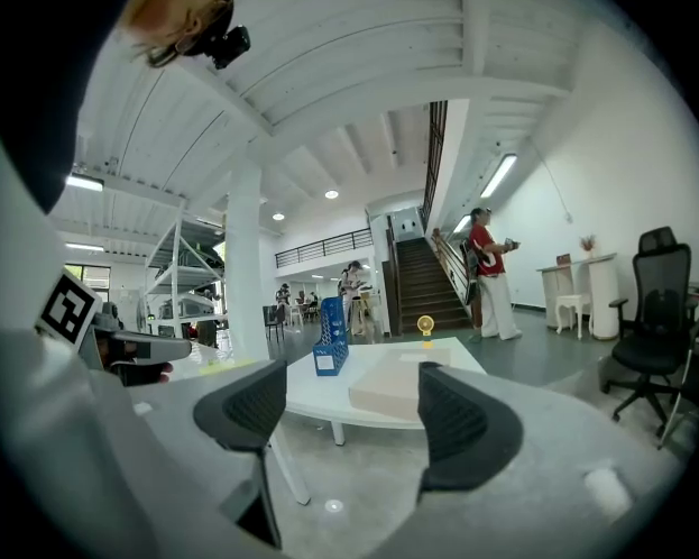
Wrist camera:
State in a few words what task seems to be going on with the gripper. Handling items on a table
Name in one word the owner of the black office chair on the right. Unknown
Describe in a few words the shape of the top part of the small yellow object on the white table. Round, like a disc
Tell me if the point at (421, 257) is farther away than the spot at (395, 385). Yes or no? yes
